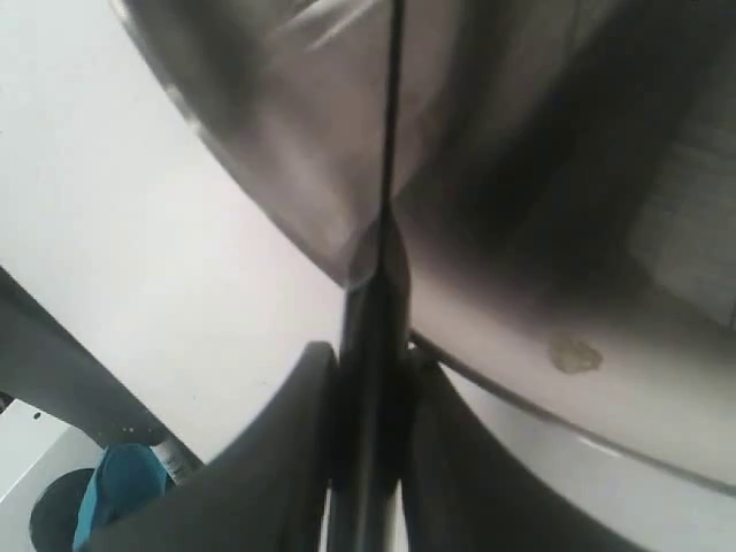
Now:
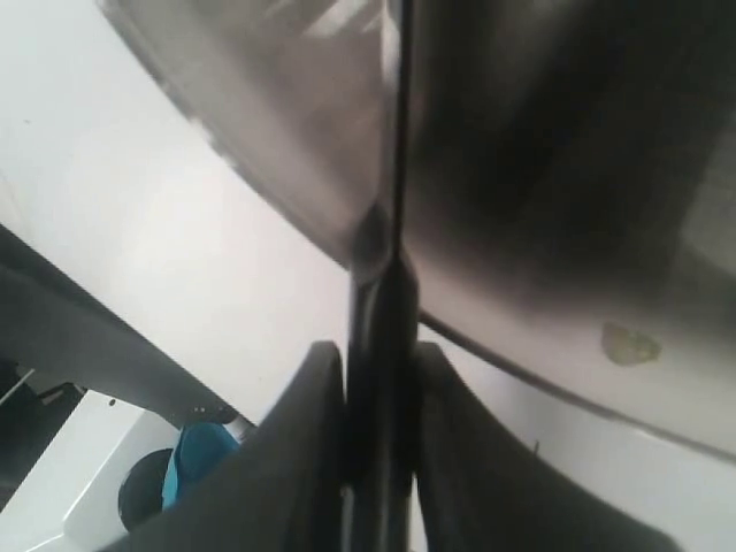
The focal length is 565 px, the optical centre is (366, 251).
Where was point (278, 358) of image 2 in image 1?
[214, 376]
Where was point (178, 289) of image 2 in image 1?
[118, 310]
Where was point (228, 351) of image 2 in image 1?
[166, 370]
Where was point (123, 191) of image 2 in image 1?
[66, 216]
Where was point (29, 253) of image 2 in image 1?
out of view
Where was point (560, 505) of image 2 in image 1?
on the gripper
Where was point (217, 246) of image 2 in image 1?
[155, 270]
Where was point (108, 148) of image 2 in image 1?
[52, 176]
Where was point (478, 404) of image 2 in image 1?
on the gripper
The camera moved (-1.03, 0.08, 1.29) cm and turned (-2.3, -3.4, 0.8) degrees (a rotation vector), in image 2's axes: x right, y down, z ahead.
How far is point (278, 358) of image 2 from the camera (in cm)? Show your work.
Same point in image 1: (214, 376)
Lens distortion: small
With the camera's turn undone = (214, 376) rotated by (2.3, 3.4, -0.8) degrees = (252, 353)
Shift in x = 252 - 278 = -26 px
Pixels from centre = 252 - 366 = -114 px
Depth = (focal length * move right - pixels from centre * move ahead) / shift = (565 * (-1.03) - (-114) * 1.29) / (-26) = (-581.95 - (-147.06)) / (-26) = -434.89 / (-26) = 16.7 cm
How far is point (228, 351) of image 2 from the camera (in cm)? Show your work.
Same point in image 1: (166, 370)
Lens distortion: small
With the camera's turn undone = (166, 370) rotated by (2.3, 3.4, -0.8) degrees = (206, 347)
Shift in x = 206 - 228 = -22 px
Pixels from centre = 206 - 366 = -160 px
Depth = (focal length * move right - pixels from centre * move ahead) / shift = (565 * (-1.03) - (-160) * 1.29) / (-22) = (-581.95 - (-206.4)) / (-22) = -375.55 / (-22) = 17.1 cm
